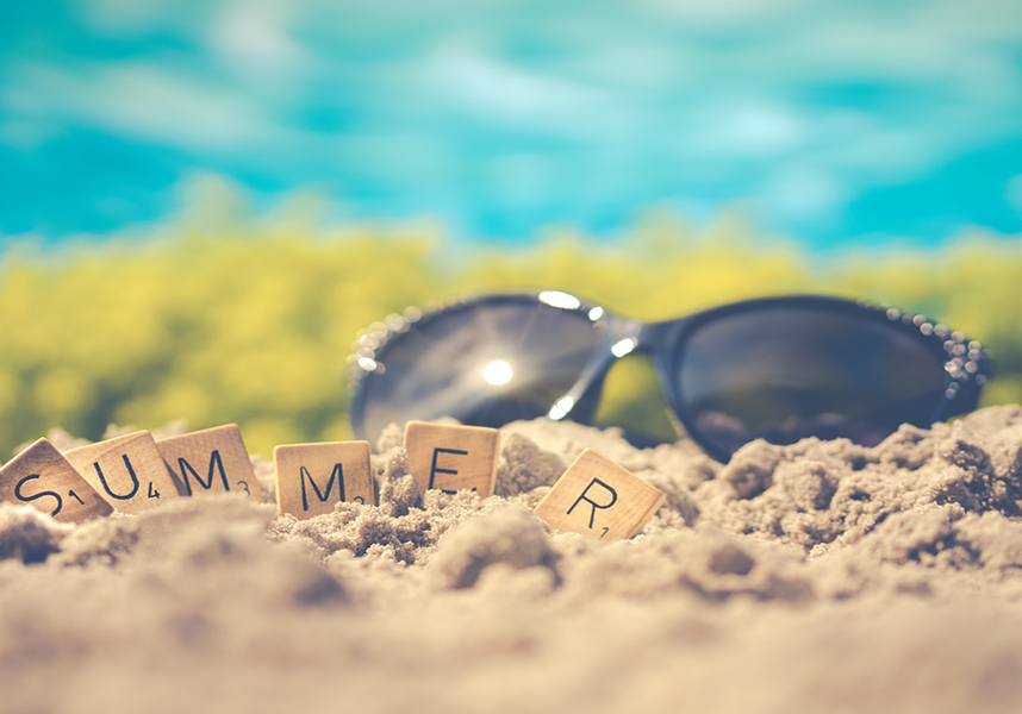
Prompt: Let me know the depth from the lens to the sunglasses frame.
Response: 0.246 m

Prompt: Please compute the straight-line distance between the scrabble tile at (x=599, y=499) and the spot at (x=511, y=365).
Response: 0.102 m

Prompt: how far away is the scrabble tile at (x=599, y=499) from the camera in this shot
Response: 0.156 m

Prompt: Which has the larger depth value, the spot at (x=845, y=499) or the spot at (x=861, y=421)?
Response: the spot at (x=861, y=421)

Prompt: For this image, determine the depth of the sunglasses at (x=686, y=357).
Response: 0.245 m

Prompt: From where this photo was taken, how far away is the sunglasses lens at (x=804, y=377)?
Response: 0.237 m

